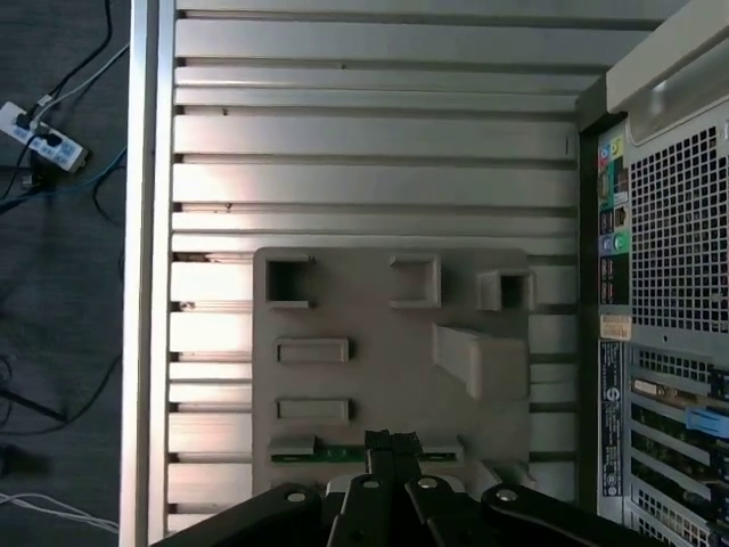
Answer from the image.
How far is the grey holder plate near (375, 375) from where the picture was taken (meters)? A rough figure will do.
0.35 meters

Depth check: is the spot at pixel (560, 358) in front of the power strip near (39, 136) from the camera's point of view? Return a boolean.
true

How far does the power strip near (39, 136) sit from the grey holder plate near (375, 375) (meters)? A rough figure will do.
1.25 meters

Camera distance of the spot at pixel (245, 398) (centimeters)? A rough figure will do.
36 centimeters

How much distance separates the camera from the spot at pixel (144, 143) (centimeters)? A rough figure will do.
36 centimeters

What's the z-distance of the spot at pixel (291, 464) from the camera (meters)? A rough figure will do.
0.33 meters

